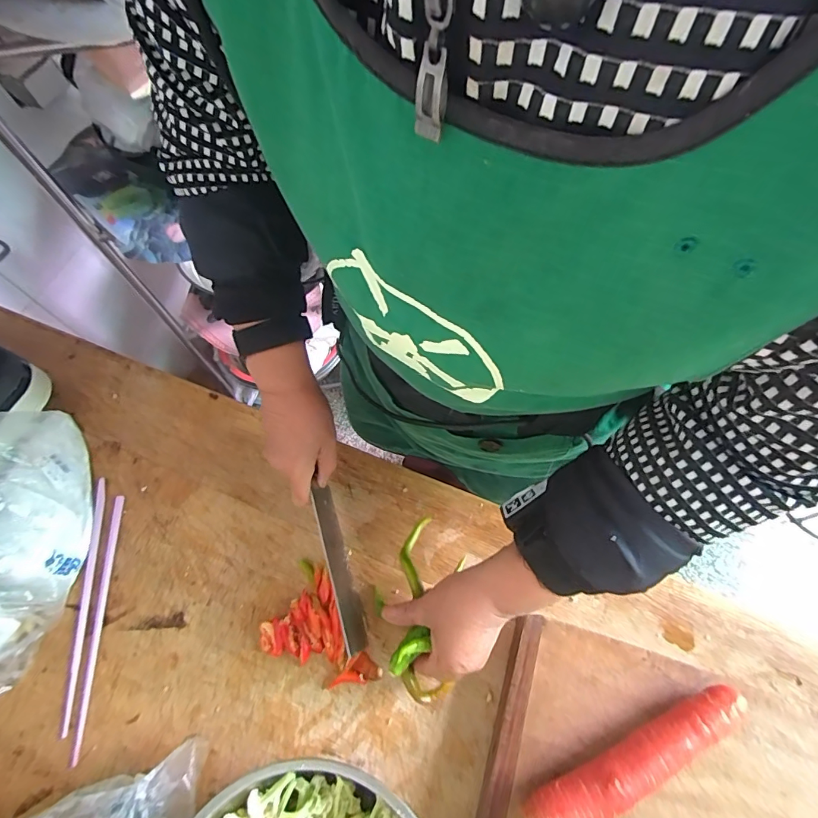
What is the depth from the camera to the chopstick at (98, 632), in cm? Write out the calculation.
Edge pixels: (118, 496), (72, 767)
Physical size across the view ≈ 27.6 cm
Size in pixels = √((118 - 72)² + (767 - 496)²) = 275 px
Focal length ≈ 440 px
Depth = focal length · physical size / size in pixels = 440 · 27.6 / 275 = 44.2 cm
